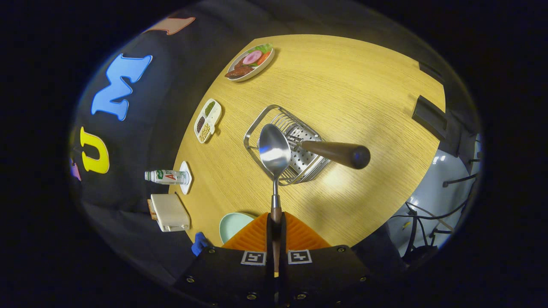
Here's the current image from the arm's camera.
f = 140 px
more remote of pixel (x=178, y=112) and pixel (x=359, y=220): pixel (x=178, y=112)
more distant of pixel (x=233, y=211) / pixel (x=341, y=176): pixel (x=233, y=211)
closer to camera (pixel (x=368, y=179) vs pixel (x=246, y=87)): pixel (x=368, y=179)
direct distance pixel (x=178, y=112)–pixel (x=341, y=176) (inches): 25.7
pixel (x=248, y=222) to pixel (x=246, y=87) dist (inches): 16.1
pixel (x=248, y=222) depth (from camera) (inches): 11.0
